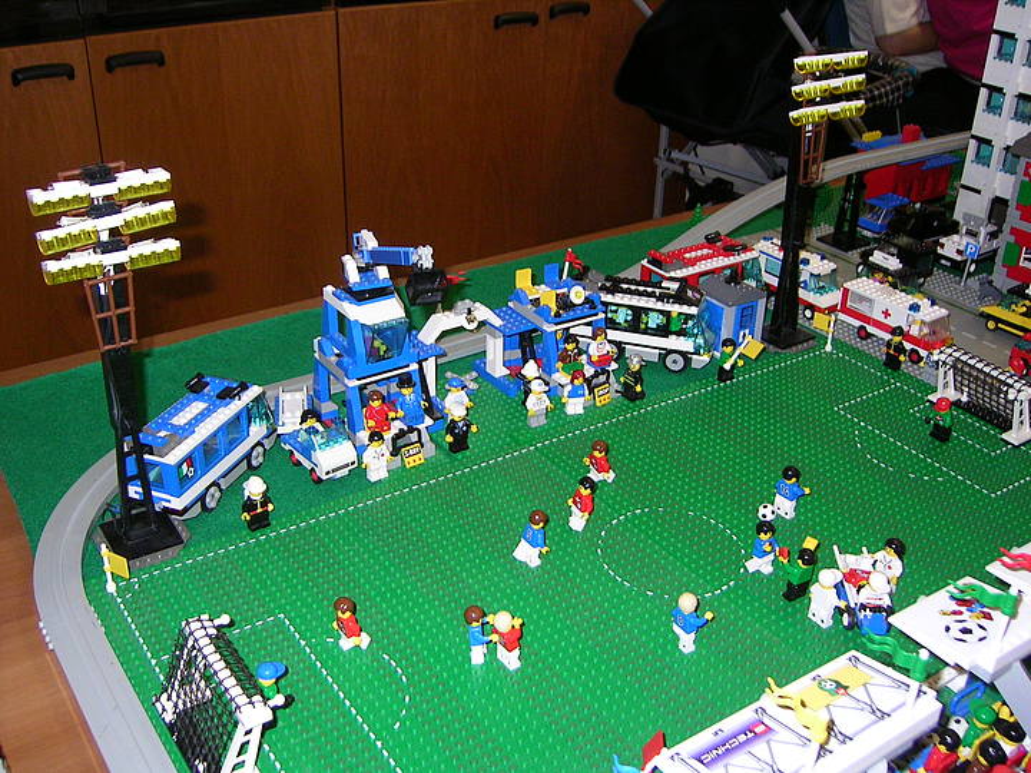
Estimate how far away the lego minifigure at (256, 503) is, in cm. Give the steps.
Endpoints: (256, 475), (256, 531)
Physical size ~ 4.2 cm
Apparent size = 531 - 475 = 56 px
Focal length ~ 1070 px
Depth = focal length * physical size / apparent size = 1070 * 4.2 / 56 = 80.2 cm
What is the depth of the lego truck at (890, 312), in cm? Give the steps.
Endpoints: (839, 292), (952, 342)
Physical size ~ 12.6 cm
Apparent size = sqrt((952 - 839)**2 + (342 - 292)**2) = 124 px
Depth = focal length * physical size / apparent size = 1070 * 12.6 / 124 = 108.7 cm
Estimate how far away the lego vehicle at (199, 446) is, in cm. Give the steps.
Endpoints: (199, 373), (199, 514)
Physical size ~ 11.0 cm
Apparent size = 514 - 373 = 141 px
Depth = focal length * physical size / apparent size = 1070 * 11.0 / 141 = 83.5 cm
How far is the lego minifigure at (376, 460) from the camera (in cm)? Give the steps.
Endpoints: (372, 431), (378, 481)
Physical size ~ 4.1 cm
Apparent size = sqrt((378 - 372)**2 + (481 - 431)**2) = 50 px
Depth = focal length * physical size / apparent size = 1070 * 4.1 / 50 = 87.7 cm
